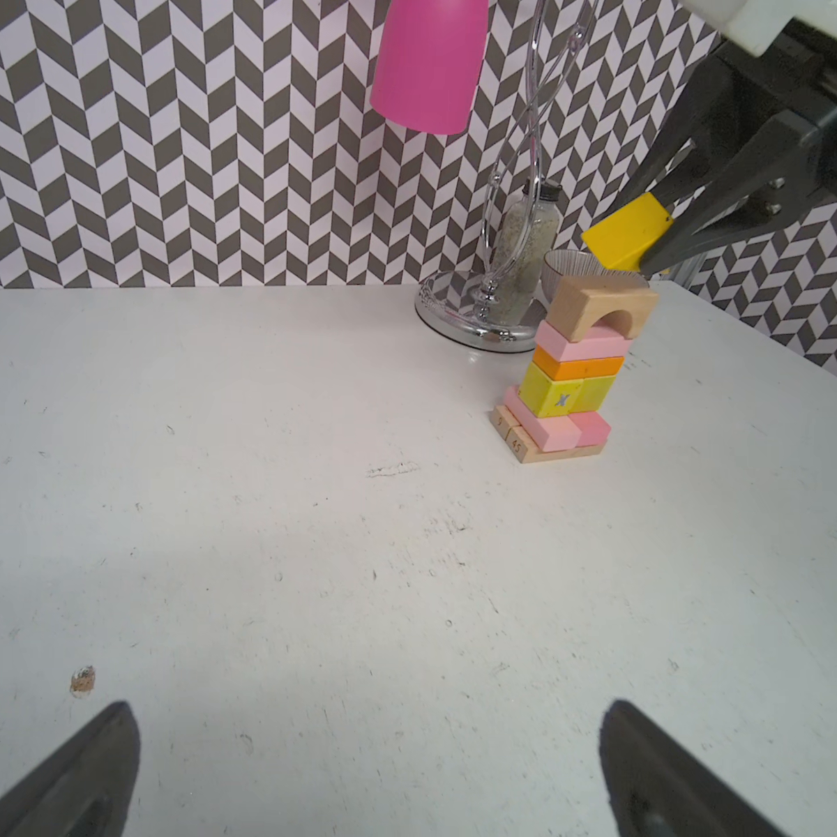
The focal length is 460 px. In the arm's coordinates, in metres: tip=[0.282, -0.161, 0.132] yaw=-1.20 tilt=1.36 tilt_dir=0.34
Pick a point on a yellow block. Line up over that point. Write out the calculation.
Yellow block: pixel (623, 236)
Spot straight below the gripper: below the picture
Error right in the picture ≈ 0.149 m
Error up in the picture ≈ 0.243 m
Picture right, in the arm's axes = (cos(yaw), sin(yaw)) = (cos(-1.20), sin(-1.20)) = (0.362, -0.932)
Picture up, in the arm's axes = (-sin(yaw), cos(yaw)) = (0.932, 0.362)
Move = error right × picture right + error up × picture up = 0.149 × (0.362, -0.932) + 0.243 × (0.932, 0.362) = (0.280, -0.051) m
Target = tip + move = (0.282, -0.161) + (0.280, -0.051) = (0.562, -0.212) m
Length of the move = √(0.280² + (-0.051)²) = 0.285 m
Lined up before the move (within 0.02 m)? 0.285 ≥ 0.02, so no
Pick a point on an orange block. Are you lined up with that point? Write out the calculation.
Orange block: pixel (562, 370)
Spot straight below the gripper: below the picture
Error right in the picture ≈ 0.151 m
Error up in the picture ≈ 0.250 m
Picture right, in the arm's axes = (cos(yaw), sin(yaw)) = (cos(-1.20), sin(-1.20)) = (0.362, -0.932)
Picture up, in the arm's axes = (-sin(yaw), cos(yaw)) = (0.932, 0.362)
Move = error right × picture right + error up × picture up = 0.151 × (0.362, -0.932) + 0.250 × (0.932, 0.362) = (0.288, -0.050) m
Target = tip + move = (0.282, -0.161) + (0.288, -0.050) = (0.570, -0.211) m
Length of the move = √(0.288² + (-0.050)²) = 0.292 m
Lined up (within 0.02 m)? 0.292 ≥ 0.02, so no
